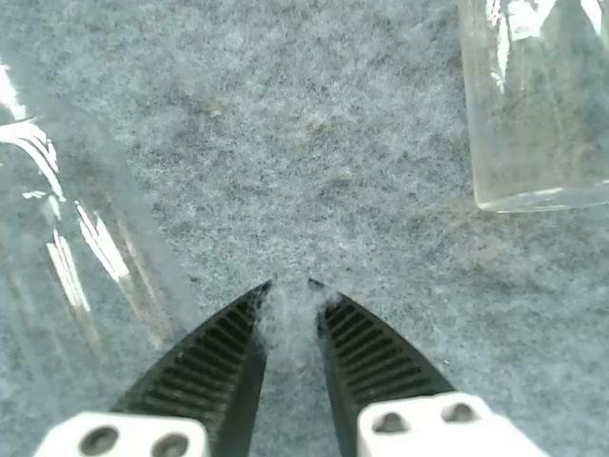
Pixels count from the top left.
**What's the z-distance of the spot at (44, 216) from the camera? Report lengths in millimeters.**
140 mm

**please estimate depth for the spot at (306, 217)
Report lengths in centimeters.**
13.7 cm

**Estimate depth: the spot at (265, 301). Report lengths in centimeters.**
12.4 cm

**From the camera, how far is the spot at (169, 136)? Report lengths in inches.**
5.5 in

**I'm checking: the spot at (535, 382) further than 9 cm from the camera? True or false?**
true

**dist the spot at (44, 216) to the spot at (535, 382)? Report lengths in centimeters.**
16.3 cm

